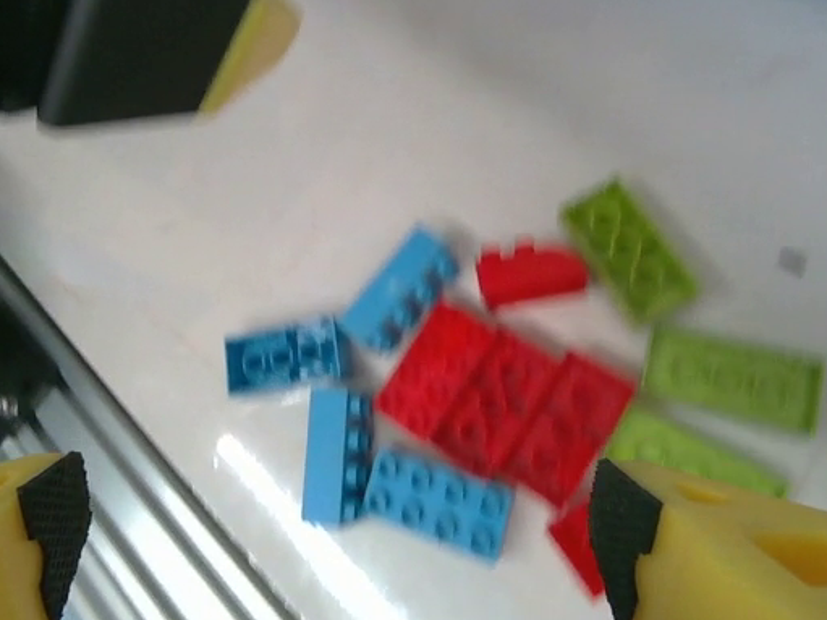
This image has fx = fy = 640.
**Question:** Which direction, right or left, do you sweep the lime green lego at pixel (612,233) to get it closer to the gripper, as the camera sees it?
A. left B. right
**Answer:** A

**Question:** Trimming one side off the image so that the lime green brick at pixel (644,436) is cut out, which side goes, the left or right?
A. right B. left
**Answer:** A

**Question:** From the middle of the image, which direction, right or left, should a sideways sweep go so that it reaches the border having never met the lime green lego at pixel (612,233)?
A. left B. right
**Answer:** A

